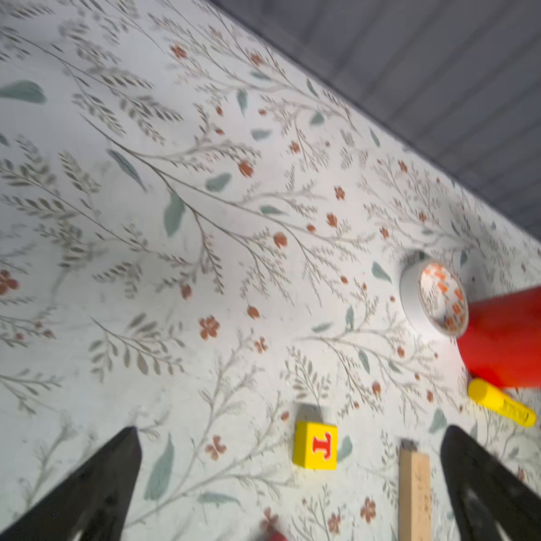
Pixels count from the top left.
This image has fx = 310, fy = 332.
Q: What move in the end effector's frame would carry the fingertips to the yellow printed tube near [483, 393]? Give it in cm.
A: Right 22.5 cm, down 18.6 cm, forward 18.9 cm.
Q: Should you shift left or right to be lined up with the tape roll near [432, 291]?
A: Right.
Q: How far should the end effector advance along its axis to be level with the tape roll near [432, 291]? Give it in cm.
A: 27.4 cm.
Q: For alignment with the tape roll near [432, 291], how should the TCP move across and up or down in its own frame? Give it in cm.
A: Right 18.6 cm, down 11.0 cm.
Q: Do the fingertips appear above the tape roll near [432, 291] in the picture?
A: No.
